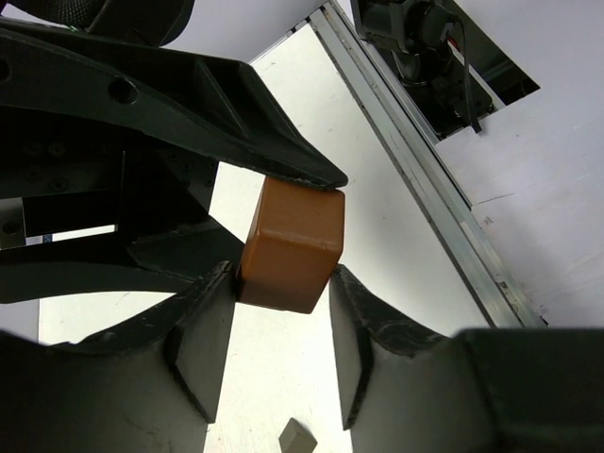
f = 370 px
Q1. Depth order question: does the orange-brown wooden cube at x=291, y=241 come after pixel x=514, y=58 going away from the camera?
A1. No

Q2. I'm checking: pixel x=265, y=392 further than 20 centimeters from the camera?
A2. Yes

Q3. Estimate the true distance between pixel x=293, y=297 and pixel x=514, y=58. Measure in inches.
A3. 18 inches

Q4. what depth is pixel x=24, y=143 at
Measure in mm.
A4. 131 millimeters

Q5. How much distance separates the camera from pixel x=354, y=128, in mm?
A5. 506 millimeters

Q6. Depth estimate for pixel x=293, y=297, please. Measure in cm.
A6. 14 centimeters

